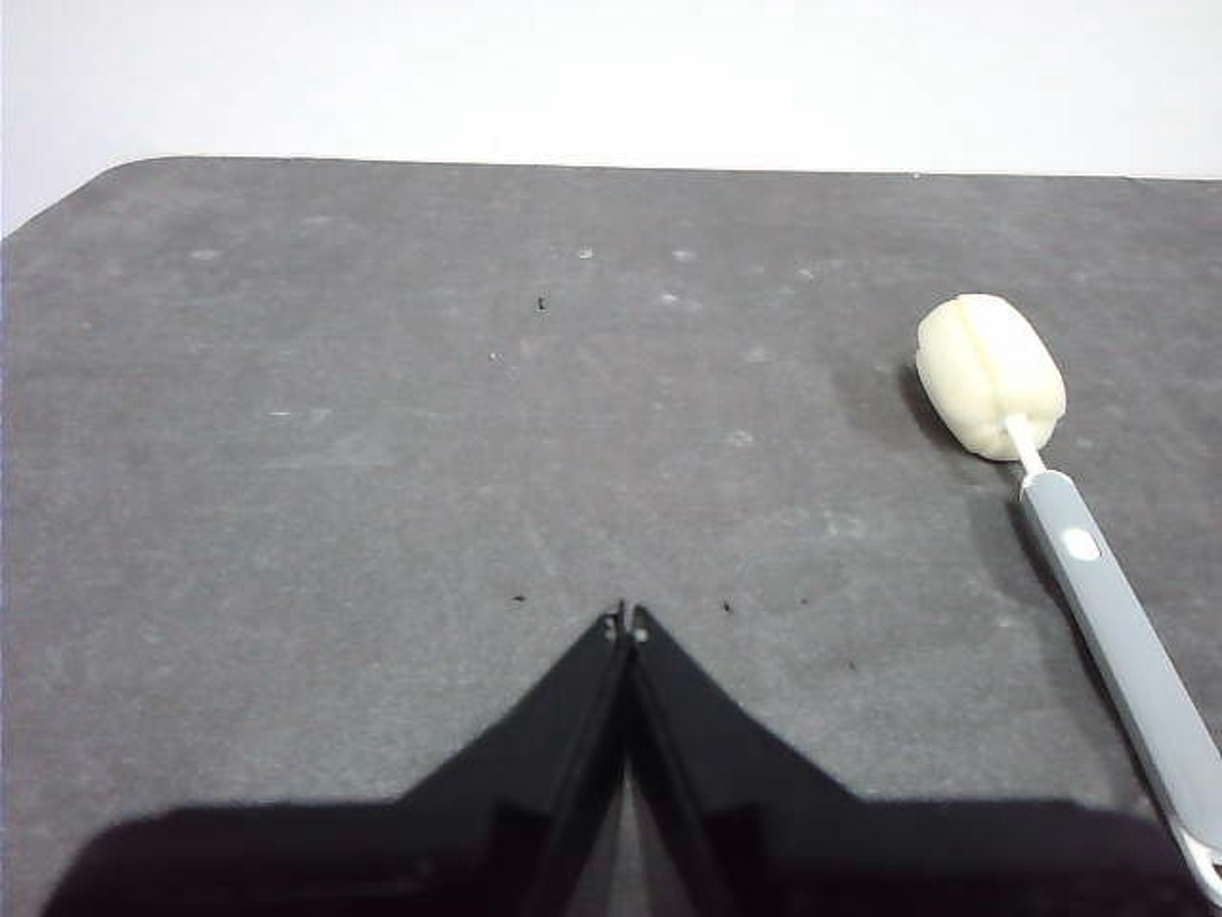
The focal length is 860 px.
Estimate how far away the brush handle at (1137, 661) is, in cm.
26.5
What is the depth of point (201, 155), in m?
0.691
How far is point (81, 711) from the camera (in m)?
0.253
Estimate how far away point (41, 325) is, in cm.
44.8
